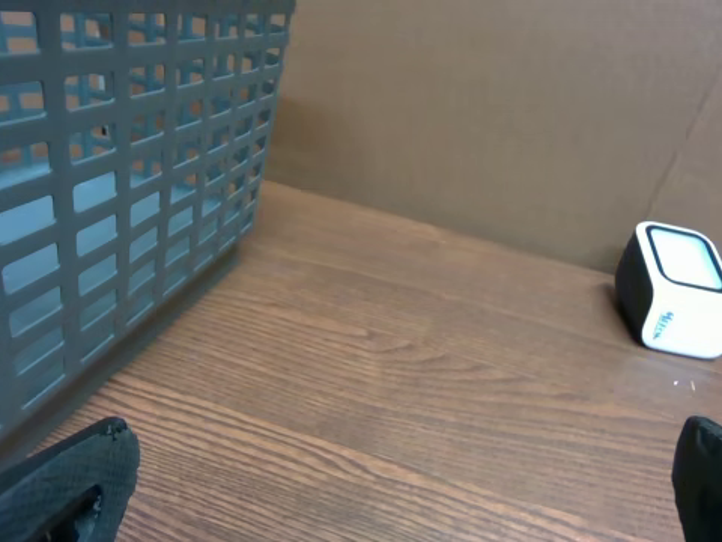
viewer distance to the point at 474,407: 0.353m
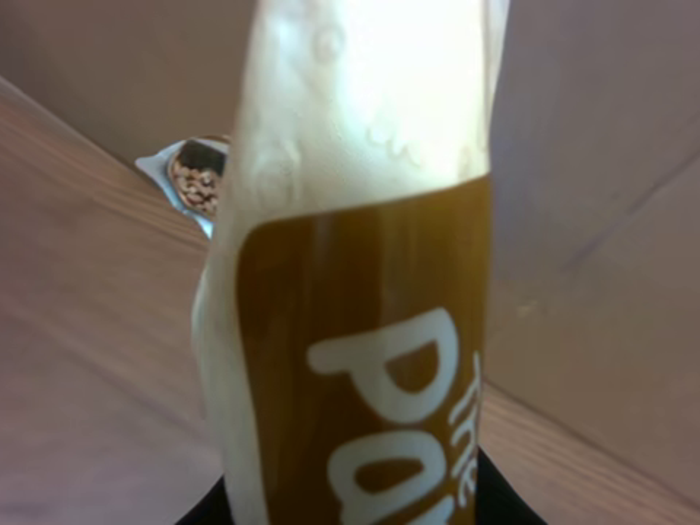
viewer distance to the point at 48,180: 0.470m
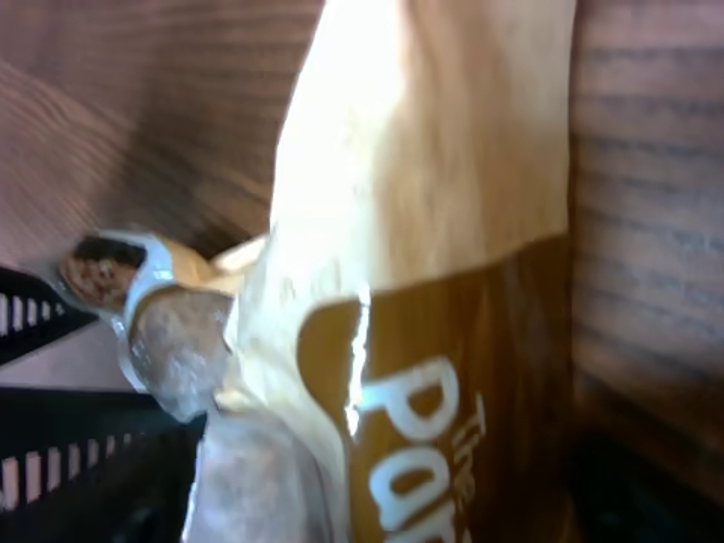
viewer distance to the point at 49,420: 0.136m
